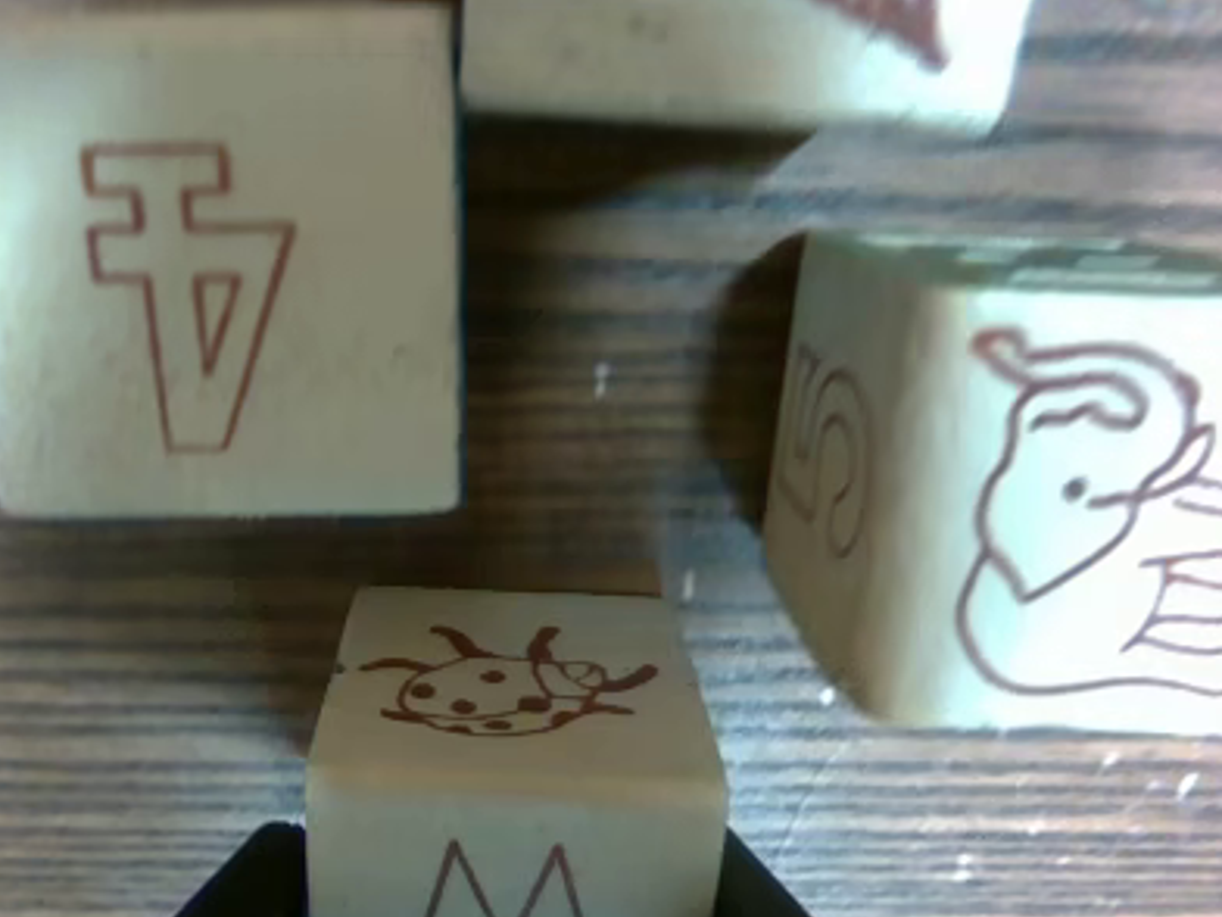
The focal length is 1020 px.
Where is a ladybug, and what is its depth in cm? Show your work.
Location: (484, 693)
Edges: (406, 681), (646, 681)
Span in pixels = 646 - 406 = 240 px
True span: about 2.0 cm
Depth = focal length * true span / span in pixels = 1020 * 2.0 / 240 = 8.5 cm
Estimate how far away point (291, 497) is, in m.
0.065
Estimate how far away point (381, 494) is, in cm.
6.4
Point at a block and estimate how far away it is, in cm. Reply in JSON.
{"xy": [194, 157], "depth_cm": 5.7}
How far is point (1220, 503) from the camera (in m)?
0.063
